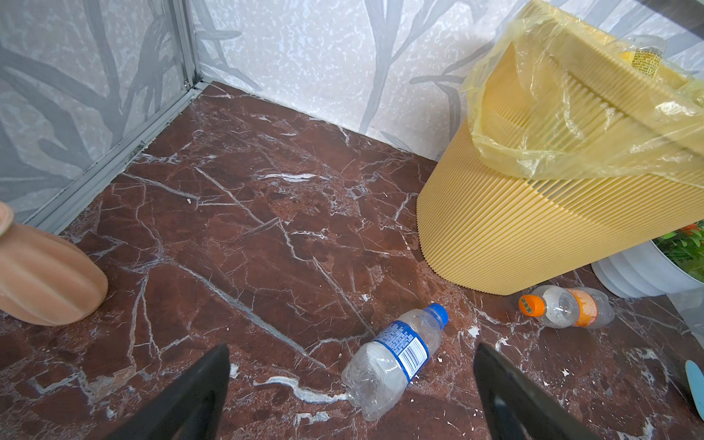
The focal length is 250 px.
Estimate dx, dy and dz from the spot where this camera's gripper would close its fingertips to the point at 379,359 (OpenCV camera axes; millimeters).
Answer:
(30, 84, 160)

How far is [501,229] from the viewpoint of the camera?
0.294m

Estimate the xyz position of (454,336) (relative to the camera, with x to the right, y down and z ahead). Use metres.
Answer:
(0.149, 0.157, 0.354)

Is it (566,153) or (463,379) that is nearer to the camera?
(566,153)

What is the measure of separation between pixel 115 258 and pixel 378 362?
315 millimetres

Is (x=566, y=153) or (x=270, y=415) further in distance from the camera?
(x=270, y=415)

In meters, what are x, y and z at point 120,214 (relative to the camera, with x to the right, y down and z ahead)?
(-0.290, -0.006, 0.311)

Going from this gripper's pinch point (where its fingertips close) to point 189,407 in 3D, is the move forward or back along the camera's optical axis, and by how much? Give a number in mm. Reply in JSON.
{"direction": "back", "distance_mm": 22}

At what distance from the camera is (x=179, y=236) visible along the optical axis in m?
0.318

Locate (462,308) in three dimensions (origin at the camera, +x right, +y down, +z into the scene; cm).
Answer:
(17.5, 12.9, 38.5)

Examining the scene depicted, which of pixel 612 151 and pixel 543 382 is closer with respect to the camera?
pixel 612 151

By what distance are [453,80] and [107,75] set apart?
59.2cm

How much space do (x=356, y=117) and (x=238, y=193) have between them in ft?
1.070

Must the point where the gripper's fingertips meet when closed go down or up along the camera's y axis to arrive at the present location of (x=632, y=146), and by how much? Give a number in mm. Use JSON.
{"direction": "up", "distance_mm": 102}

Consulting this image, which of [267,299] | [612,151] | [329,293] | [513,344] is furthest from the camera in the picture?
[513,344]

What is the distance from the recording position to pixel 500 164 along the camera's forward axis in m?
0.251

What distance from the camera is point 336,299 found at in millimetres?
333

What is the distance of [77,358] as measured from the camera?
0.229 m

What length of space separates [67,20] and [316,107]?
0.379 meters

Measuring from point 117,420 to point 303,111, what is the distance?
0.544 m

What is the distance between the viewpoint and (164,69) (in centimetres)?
47.8

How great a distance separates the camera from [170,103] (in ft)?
1.674

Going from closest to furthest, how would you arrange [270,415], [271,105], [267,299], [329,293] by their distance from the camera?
[270,415], [267,299], [329,293], [271,105]

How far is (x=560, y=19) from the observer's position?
0.726 ft

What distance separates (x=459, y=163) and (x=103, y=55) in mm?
536

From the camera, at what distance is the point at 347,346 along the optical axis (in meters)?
0.304

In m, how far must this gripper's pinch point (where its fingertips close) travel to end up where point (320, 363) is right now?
0.220
